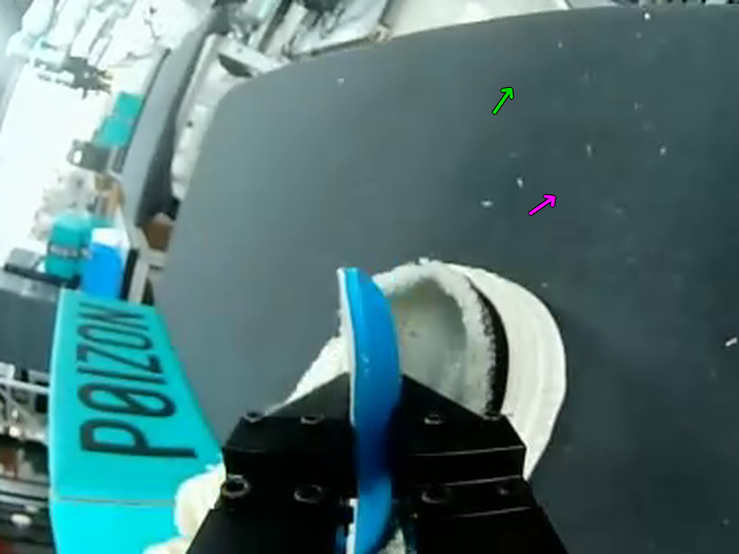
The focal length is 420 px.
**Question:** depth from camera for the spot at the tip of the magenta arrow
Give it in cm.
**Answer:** ~15.8 centimetres

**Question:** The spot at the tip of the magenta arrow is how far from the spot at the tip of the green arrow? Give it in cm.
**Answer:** ~6.4 centimetres

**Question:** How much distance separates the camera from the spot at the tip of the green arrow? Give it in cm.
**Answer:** ~18.1 centimetres

